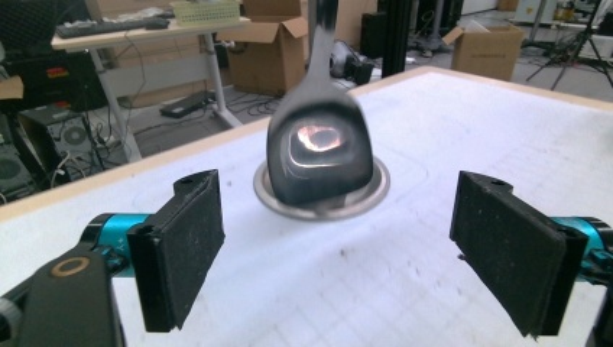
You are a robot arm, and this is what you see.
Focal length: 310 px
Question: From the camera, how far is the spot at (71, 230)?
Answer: 293 millimeters.

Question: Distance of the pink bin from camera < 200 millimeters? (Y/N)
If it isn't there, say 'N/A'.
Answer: N/A

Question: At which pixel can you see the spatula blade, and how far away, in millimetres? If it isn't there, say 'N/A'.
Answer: (318, 148), 255 millimeters

